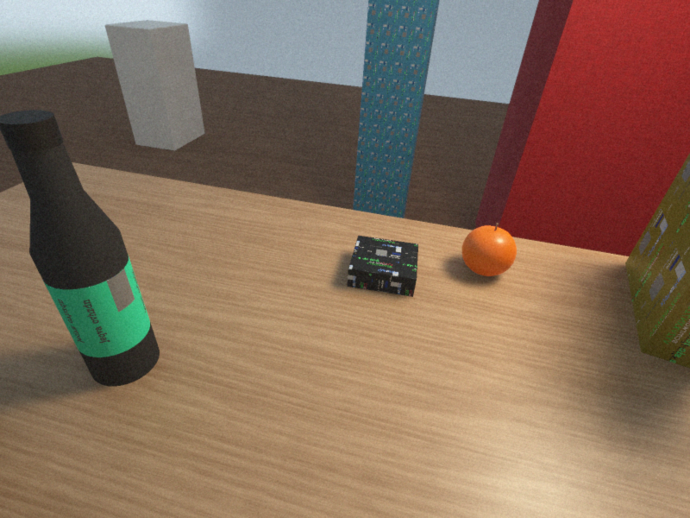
The bottle @ x=80, y=255 is how far from the box @ x=384, y=266, in centimeters?
31
Determine whether the bottle @ x=80, y=255 is positioned at a distance of less than 40 centimetres from the camera.
Yes
Which is nearer in depth, the surface at x=146, y=272 or the surface at x=687, y=267?
surface at x=687, y=267
I want to know how far the box @ x=384, y=266 is from the camera. Report lengths in centimeters.
48
Which one's nearer, the surface at x=1, y=127 or the surface at x=110, y=384?
surface at x=1, y=127
Checking: how far is the surface at x=147, y=89 from my camera right now, in centimeters?
249
hey which is further back, the surface at x=653, y=204 or the surface at x=95, y=286
surface at x=653, y=204
